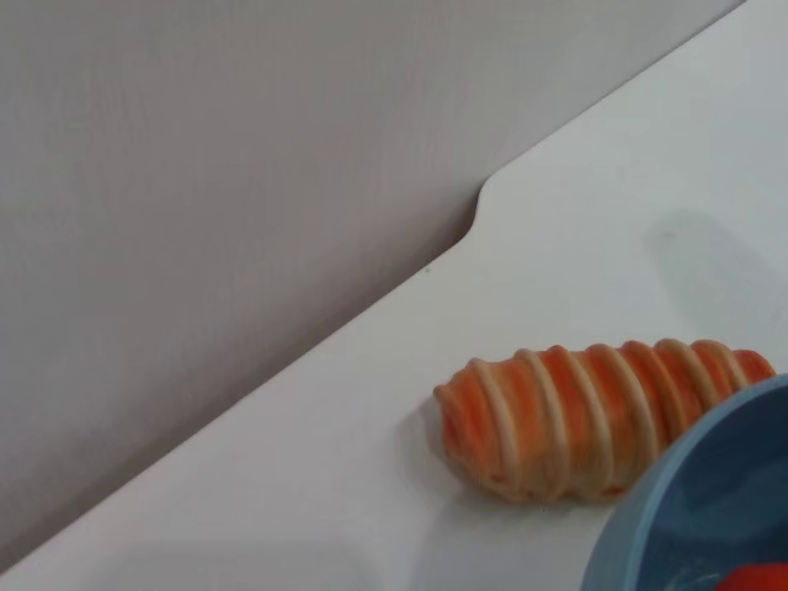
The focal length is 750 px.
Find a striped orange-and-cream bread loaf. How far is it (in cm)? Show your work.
Location: (591, 420)
Opposite edges: (602, 345), (612, 500)
Size in pixels = sqrt((612 - 602)**2 + (500 - 345)**2) = 155 px
Actual size ~ 6.3 cm
Depth = focal length * actual size / size in pixels = 750 * 6.3 / 155 = 30.5 cm
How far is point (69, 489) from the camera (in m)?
0.32
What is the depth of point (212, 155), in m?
0.27
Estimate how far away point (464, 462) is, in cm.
29.8
